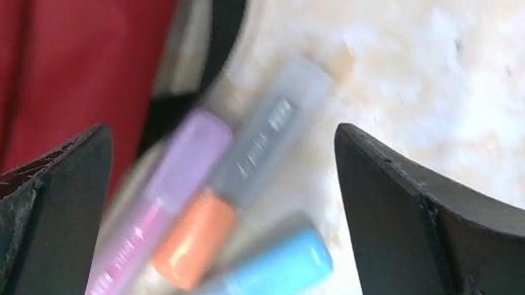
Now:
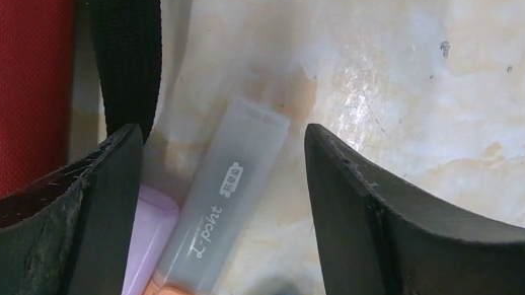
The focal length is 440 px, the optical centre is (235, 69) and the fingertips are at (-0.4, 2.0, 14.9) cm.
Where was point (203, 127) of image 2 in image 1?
[261, 76]
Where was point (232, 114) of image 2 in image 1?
[286, 69]
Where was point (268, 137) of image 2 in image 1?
[312, 88]
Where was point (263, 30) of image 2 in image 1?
[319, 10]
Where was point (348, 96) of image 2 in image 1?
[379, 71]
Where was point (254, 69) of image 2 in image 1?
[309, 38]
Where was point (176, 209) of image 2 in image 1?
[231, 135]
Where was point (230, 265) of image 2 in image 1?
[264, 197]
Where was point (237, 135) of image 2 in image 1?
[289, 82]
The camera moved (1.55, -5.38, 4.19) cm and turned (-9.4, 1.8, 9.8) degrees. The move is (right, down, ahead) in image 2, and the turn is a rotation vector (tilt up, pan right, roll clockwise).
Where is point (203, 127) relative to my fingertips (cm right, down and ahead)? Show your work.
Same point in image 1: (261, 76)
Lens distortion: small
Corrected for the turn = (261, 76) rotated by (9.4, -1.8, -9.8) degrees = (242, 0)
Disparity in y = 0 - 127 = -127 px
Pixels from centre = 0 - 69 = -69 px
Depth = (focal length · move down - pixels from centre · move ahead) / disparity = (440 · (-5.38) - (-69) · 4.19) / (-127) = (-2367.2 - (-289.11)) / (-127) = -2078.09 / (-127) = 16.4 cm
Right of the camera = (x - centre x) · depth / focal length = (203 - 235) · 16.4 / 440 = -1.2 cm
Down from the camera = (y - centre y) · depth / focal length = (127 - 69) · 16.4 / 440 = 2.2 cm
From the fingertips = (right, down, depth) - fingertips = (-1.2, 2.2, 16.4) - (-0.4, 2.0, 14.9) = (-0.8, 0.2, 1.5) cm
Would the fingertips close on that exact spot? maybe
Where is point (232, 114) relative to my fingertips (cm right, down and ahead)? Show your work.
Same point in image 1: (286, 69)
Lens distortion: small
Corrected for the turn = (286, 69) rotated by (9.4, -1.8, -9.8) degrees = (266, -11)
Disparity in y = -11 - 114 = -125 px
Pixels from centre = -11 - 69 = -80 px
Depth = (focal length · move down - pixels from centre · move ahead) / disparity = (440 · (-5.38) - (-80) · 4.19) / (-125) = (-2367.2 - (-335.2)) / (-125) = -2032 / (-125) = 16.3 cm
Right of the camera = (x - centre x) · depth / focal length = (232 - 235) · 16.3 / 440 = -0.1 cm
Down from the camera = (y - centre y) · depth / focal length = (114 - 69) · 16.3 / 440 = 1.7 cm
From the fingertips = (right, down, depth) - fingertips = (-0.1, 1.7, 16.3) - (-0.4, 2.0, 14.9) = (0.3, -0.3, 1.4) cm
Would the fingertips close on that exact spot? maybe
